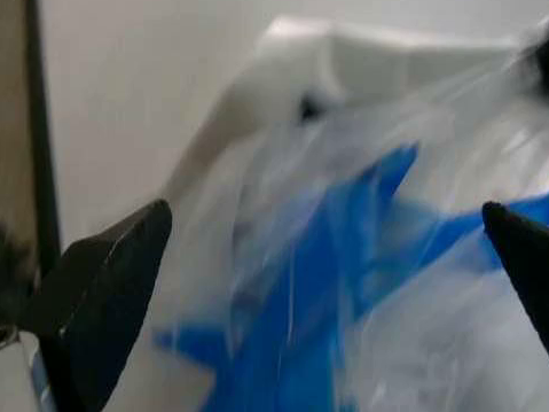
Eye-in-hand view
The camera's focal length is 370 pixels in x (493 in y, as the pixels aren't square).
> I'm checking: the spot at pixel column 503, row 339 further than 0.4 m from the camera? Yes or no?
no
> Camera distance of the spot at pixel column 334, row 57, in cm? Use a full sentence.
From the lens, the spot at pixel column 334, row 57 is about 23.9 cm away.
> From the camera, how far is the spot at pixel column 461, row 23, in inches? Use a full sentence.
The spot at pixel column 461, row 23 has a depth from the camera of 10.0 in.
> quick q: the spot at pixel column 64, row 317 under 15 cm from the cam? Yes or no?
yes
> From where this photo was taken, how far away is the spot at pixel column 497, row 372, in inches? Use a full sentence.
From the viewpoint of this photo, the spot at pixel column 497, row 372 is 7.1 in away.
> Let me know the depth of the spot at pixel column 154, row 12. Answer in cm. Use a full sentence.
The spot at pixel column 154, row 12 has a depth from the camera of 49.6 cm.
